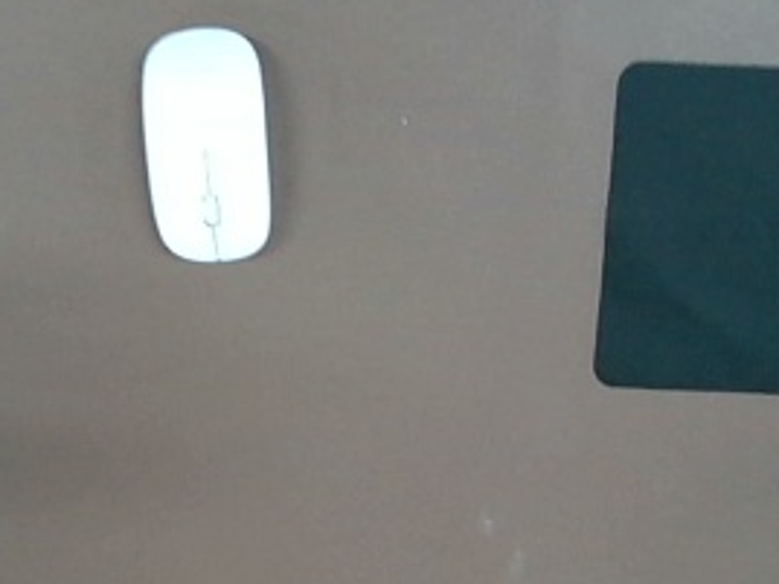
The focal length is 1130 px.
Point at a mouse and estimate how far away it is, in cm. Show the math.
Location: (202, 82)
Edges: (197, 27), (214, 262)
Span in the image = sqrt((214 - 197)**2 + (262 - 27)**2) = 236 px
Actual span ~ 11.4 cm
Distance from the camera = focal length * actual span / span in the image = 1130 * 11.4 / 236 = 54.6 cm
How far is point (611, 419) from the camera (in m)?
0.579
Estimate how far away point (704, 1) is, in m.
0.537
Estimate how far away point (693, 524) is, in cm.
58.8
